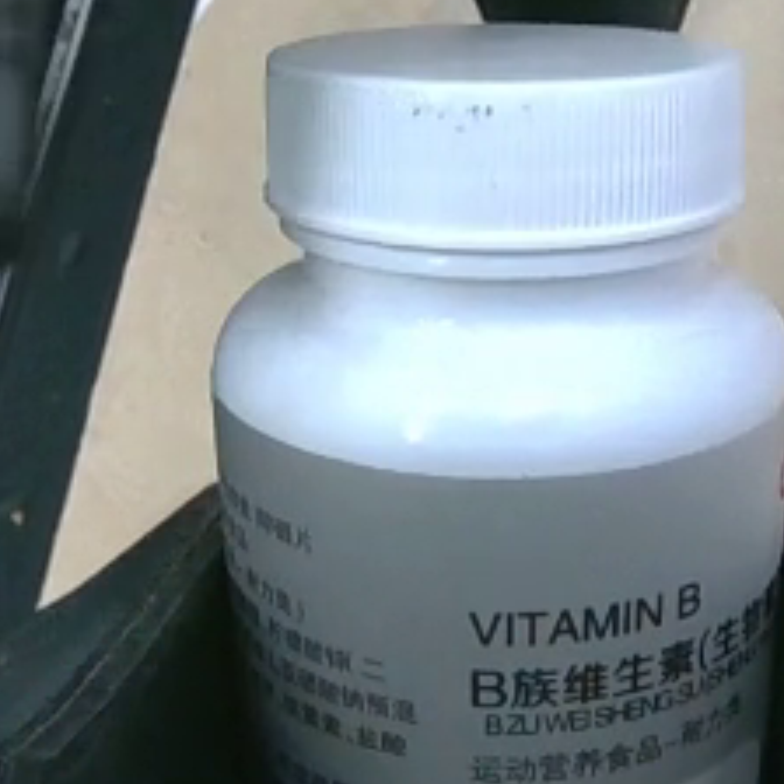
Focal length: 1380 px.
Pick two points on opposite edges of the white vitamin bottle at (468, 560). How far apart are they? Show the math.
True size ~ 4.5 cm
Opposite edges: (229, 560), (778, 560)
Size in pixels = 778 - 229 = 549 px
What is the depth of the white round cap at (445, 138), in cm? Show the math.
True size ~ 3.6 cm
Opposite edges: (267, 138), (740, 138)
Size in pixels = 740 - 267 = 473 px
Depth = focal length * true size / size in pixels = 1380 * 3.6 / 473 = 10.5 cm
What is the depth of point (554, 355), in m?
0.100
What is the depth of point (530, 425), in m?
0.099
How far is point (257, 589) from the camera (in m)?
0.112
